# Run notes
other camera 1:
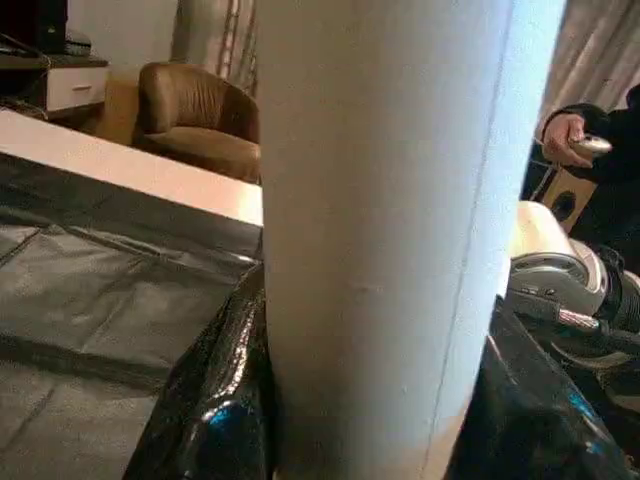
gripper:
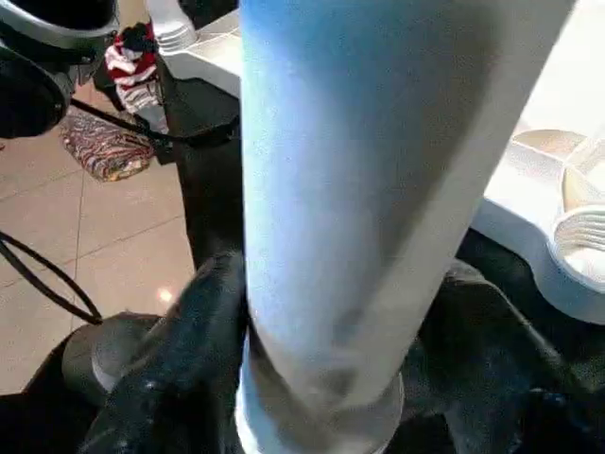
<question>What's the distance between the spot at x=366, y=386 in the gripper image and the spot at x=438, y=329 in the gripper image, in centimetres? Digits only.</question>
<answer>2.0</answer>
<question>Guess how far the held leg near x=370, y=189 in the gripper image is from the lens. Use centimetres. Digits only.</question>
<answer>4.9</answer>
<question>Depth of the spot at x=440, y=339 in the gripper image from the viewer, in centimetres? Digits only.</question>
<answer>7.5</answer>
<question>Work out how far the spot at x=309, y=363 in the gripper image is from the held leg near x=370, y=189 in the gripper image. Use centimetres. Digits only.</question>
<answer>4.1</answer>
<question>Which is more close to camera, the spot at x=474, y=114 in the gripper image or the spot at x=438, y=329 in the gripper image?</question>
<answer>spot at x=474, y=114 in the gripper image</answer>
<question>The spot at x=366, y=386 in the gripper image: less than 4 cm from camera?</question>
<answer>no</answer>
